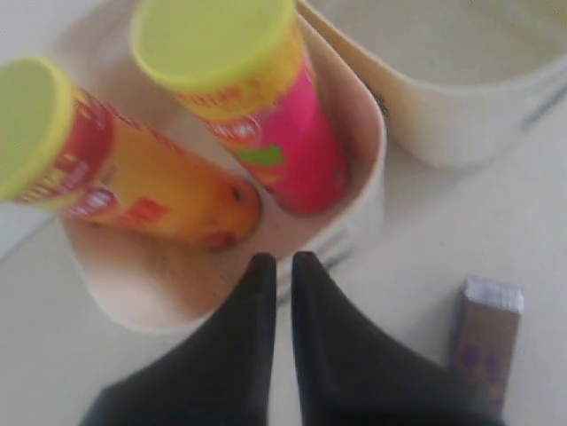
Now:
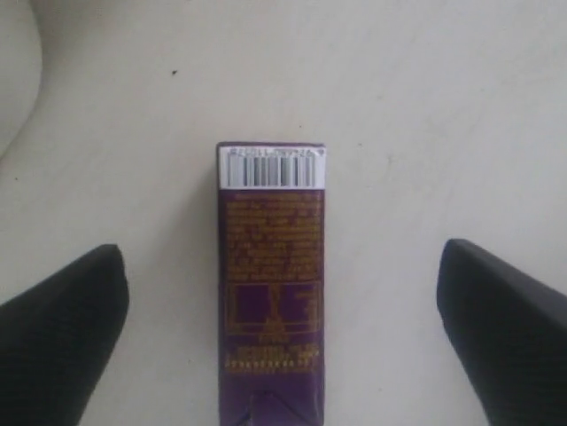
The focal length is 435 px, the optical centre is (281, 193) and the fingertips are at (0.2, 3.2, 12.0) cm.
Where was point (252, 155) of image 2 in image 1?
[485, 286]
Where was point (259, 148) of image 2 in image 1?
[489, 283]
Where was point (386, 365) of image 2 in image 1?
out of view
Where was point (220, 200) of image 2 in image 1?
[463, 301]
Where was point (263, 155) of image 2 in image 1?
[491, 287]
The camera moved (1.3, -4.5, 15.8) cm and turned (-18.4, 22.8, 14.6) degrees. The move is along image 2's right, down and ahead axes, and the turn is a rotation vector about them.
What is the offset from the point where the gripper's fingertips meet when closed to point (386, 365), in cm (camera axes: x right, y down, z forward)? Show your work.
In image 1: out of view, so can't triangulate
Depth by eye: about 18.4 cm
Right of the camera = (x - centre x) * depth / focal length = (386 - 281) * 18.4 / 435 = 4.4 cm
Down from the camera = (y - centre y) * depth / focal length = (365 - 193) * 18.4 / 435 = 7.3 cm
Offset = (right, down, depth) - fingertips = (4.4, 7.3, 18.4) - (0.2, 3.2, 12.0) = (4.2, 4.1, 6.4) cm
Between the fingers? no
